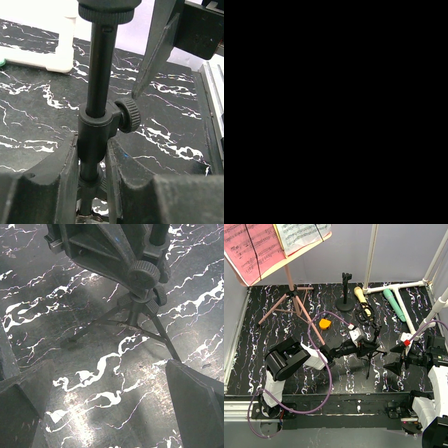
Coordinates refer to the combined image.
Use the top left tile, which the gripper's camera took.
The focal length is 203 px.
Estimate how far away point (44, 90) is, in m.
0.360
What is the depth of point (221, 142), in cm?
34.2
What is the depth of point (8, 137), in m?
0.281
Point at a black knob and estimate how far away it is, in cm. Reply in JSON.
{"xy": [130, 116], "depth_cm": 12.7}
